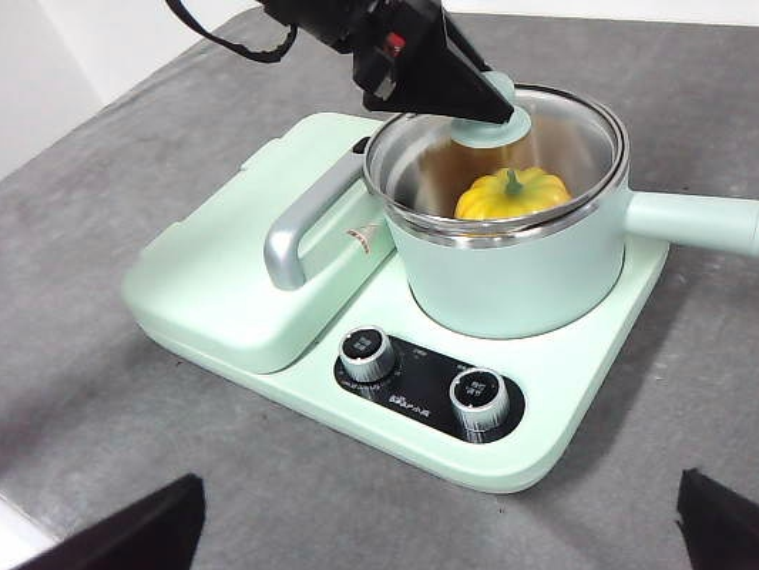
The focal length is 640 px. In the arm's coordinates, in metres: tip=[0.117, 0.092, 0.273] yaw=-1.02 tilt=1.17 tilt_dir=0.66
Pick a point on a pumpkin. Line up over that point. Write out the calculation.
Pumpkin: at (514, 193)
Going straight down, the gripper lands: below the picture
Gap right in the picture: about 0.016 m
Gap up in the picture: about 0.308 m
Picture right, in the arm's axes = (cos(yaw), sin(yaw)) = (cos(-1.02), sin(-1.02)) = (0.523, -0.852)
Picture up, in the arm's axes = (-sin(yaw), cos(yaw)) = (0.852, 0.523)
Move = gap right * picture right + gap up * picture up = 0.016 * (0.523, -0.852) + 0.308 * (0.852, 0.523) = (0.271, 0.147) m
Target = tip + move = (0.117, 0.092) + (0.271, 0.147) = (0.388, 0.239) m
Length of the move = sqrt(0.271^2 + 0.147^2) = 0.308 m
Lined up before the move (within 0.02 m)? 0.308 >= 0.02, so no
